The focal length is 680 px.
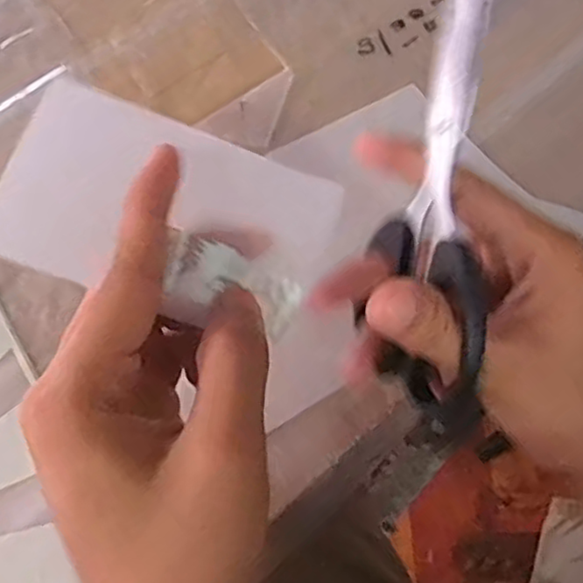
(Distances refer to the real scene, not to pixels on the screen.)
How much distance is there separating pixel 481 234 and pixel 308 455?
13.1 centimetres

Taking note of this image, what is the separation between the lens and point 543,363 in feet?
0.765

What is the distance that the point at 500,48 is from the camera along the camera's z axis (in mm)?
430

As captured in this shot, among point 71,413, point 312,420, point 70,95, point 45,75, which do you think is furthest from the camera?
point 45,75

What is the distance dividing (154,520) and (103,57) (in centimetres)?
32.5

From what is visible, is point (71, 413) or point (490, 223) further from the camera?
point (490, 223)

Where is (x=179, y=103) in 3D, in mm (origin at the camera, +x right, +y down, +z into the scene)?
(-68, -114, 410)

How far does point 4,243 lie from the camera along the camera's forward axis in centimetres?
20.6

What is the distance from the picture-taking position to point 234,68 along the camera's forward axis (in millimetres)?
420

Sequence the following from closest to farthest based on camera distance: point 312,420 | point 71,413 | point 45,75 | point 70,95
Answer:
point 71,413 → point 70,95 → point 312,420 → point 45,75

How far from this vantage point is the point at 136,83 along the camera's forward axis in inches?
16.33

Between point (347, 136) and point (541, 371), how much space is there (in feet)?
0.609

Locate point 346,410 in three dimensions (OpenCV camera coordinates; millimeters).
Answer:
(26, 56, 322)

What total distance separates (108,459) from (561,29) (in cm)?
39.7

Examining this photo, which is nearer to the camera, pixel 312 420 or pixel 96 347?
pixel 96 347

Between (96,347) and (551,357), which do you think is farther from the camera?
(551,357)

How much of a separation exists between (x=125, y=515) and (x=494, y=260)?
0.154m

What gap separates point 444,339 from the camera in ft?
0.747

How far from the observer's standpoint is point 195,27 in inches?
17.16

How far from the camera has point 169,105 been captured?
0.409 meters

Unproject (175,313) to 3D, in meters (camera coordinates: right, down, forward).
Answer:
(-0.038, 0.007, 0.226)

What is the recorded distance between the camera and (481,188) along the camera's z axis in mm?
249

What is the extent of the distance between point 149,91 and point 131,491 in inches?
11.37
